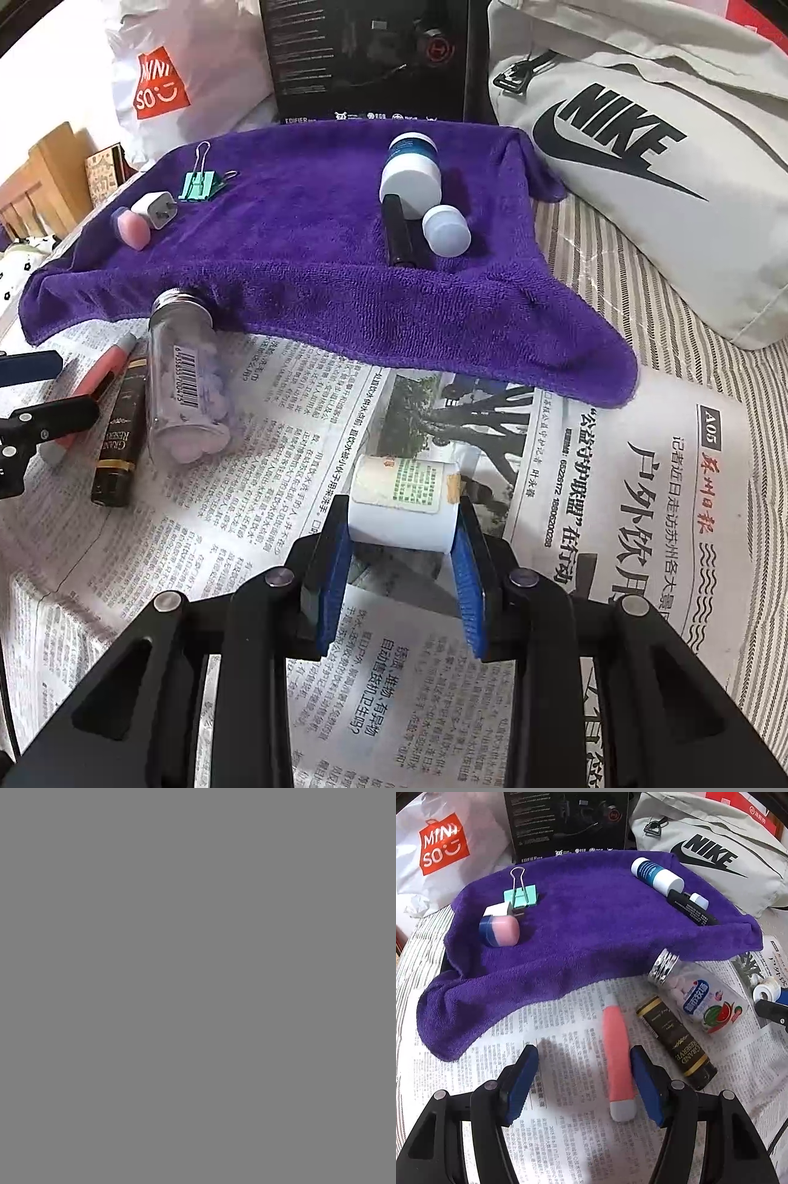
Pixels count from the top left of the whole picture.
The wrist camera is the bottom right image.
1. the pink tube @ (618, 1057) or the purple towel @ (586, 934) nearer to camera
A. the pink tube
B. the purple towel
A
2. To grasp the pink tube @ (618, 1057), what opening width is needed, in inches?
0.6in
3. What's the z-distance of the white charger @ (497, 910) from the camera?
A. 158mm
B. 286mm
A
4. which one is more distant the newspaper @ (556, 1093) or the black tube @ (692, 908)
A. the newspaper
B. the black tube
B
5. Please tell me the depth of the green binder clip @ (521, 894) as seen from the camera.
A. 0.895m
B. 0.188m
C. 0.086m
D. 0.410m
B
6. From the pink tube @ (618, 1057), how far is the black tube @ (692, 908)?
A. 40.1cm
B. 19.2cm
B
